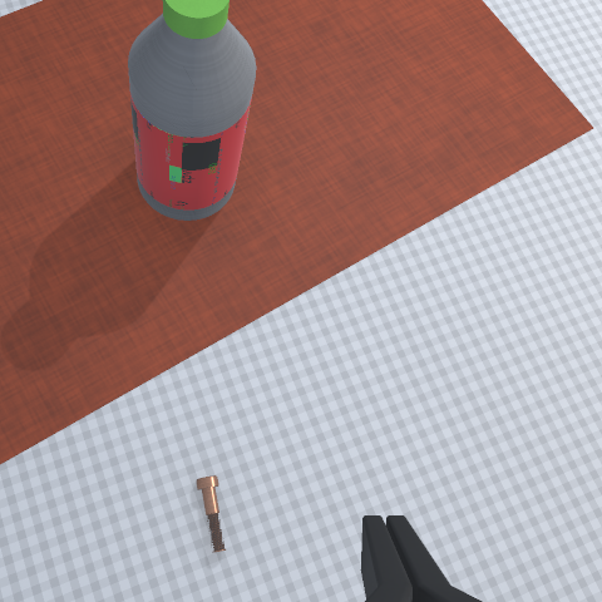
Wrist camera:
In the plane perpendicular to the gripper's axis, the tool must move to align with the point at x=565, y=600 by 15.3 cm to the right and 15.0 cm down.
From the fingertips, the nearer of the point at x=518, y=264 and the bottle at pixel x=190, y=107 is the bottle at pixel x=190, y=107.
The bolt at pixel x=212, y=509 lies ahead of the gripper tips, along the gripper axis, by 20.8 cm.
The planar move that aligns the end effector with the point at x=227, y=299 is 3.9 cm to the left and 1.1 cm up.
Only counting the approach direction, the point at x=227, y=299 is forward of the fingertip plane by 27.9 cm.
The distance between the lens and the point at x=565, y=600 is 37.5 cm.
